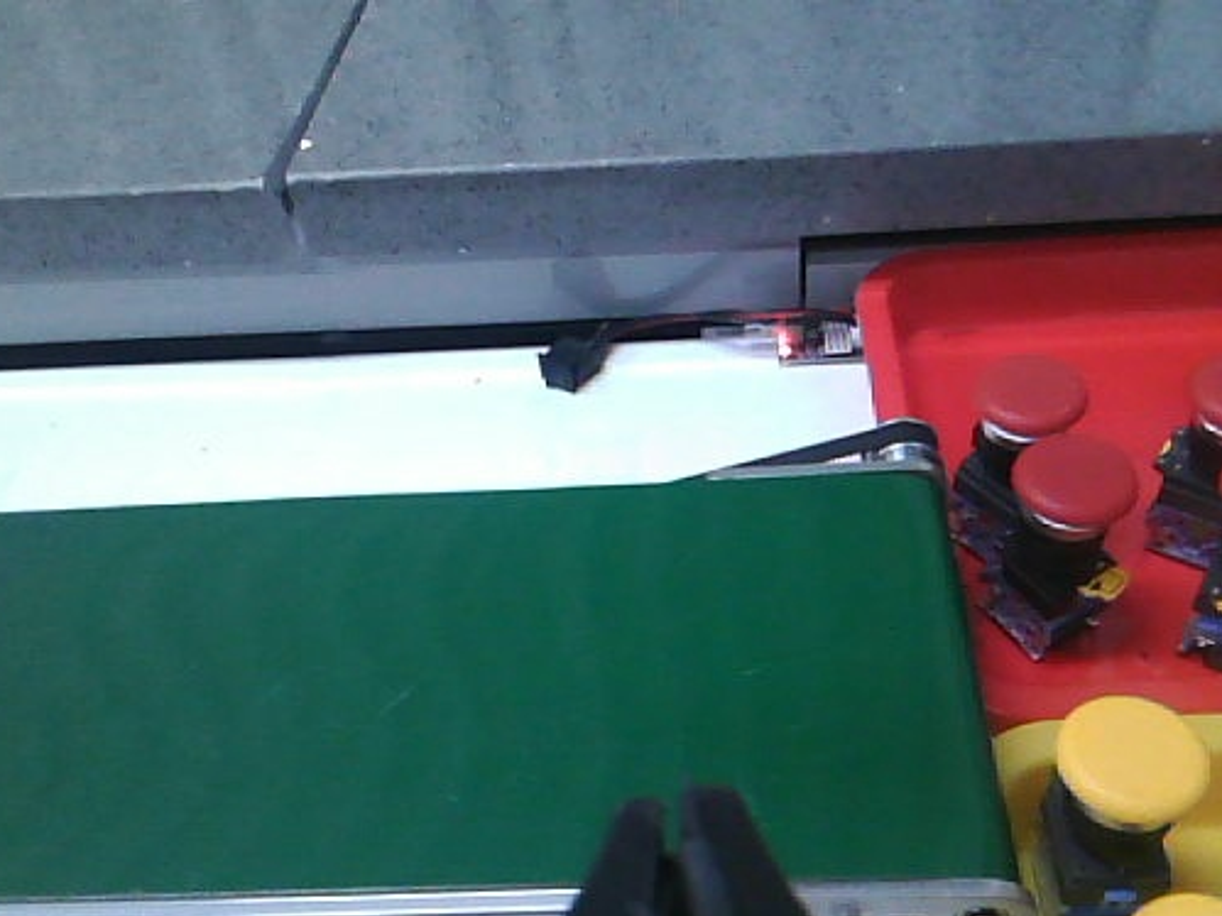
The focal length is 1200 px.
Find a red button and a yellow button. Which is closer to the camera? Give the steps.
Red button: at (1073, 478), depth ~ 38.0 cm
Yellow button: at (1127, 758), depth ~ 30.9 cm
Comparison: 30.9 < 38.0
Answer: yellow button
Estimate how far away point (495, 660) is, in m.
0.36
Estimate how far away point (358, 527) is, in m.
0.40
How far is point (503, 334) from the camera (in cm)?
58.4
